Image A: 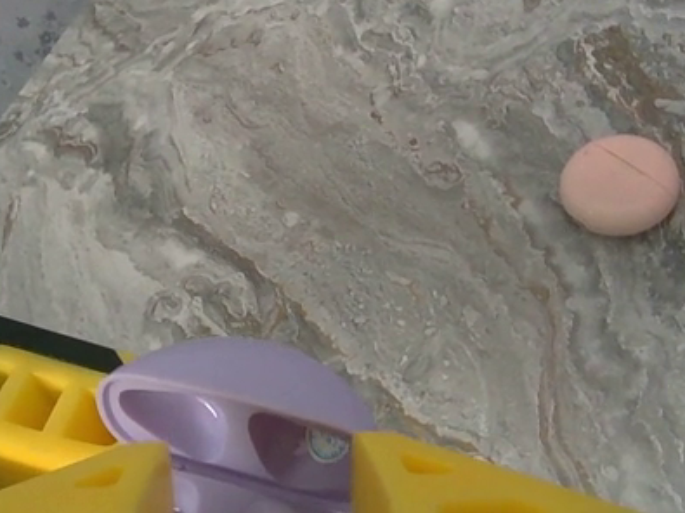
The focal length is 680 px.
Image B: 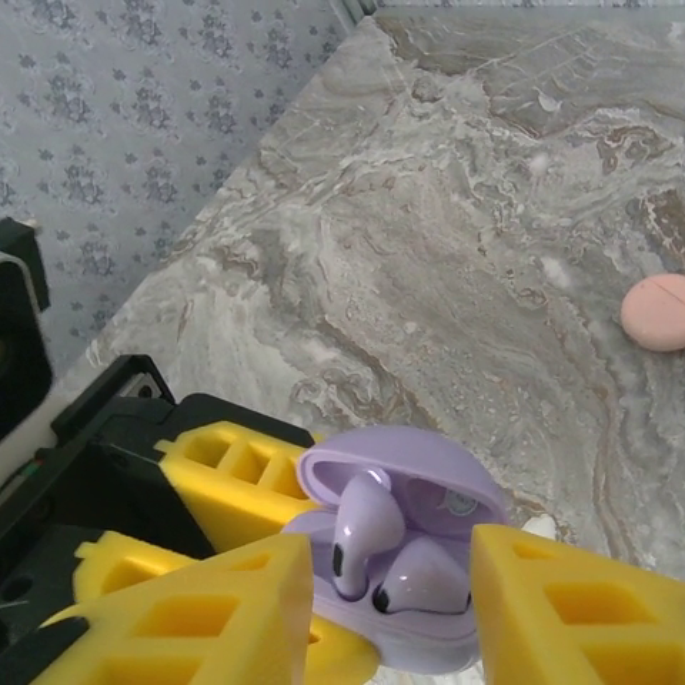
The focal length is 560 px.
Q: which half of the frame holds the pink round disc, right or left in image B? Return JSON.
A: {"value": "right"}
